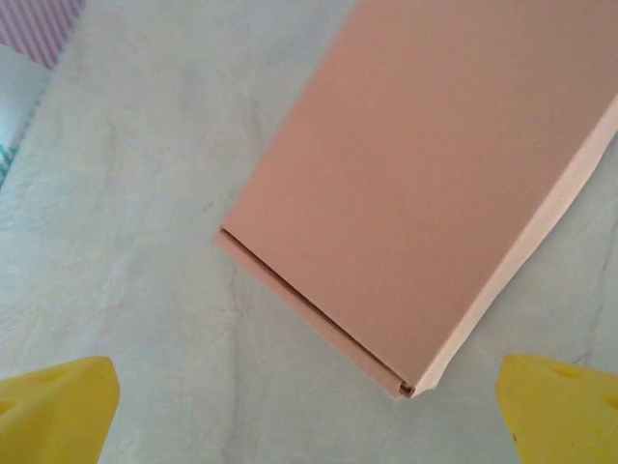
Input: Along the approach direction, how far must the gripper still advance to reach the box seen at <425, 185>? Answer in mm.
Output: 52
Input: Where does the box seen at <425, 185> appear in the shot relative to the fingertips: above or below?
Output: above
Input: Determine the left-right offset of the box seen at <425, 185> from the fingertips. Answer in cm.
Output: right 4.0
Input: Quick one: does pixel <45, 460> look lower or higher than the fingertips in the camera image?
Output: lower
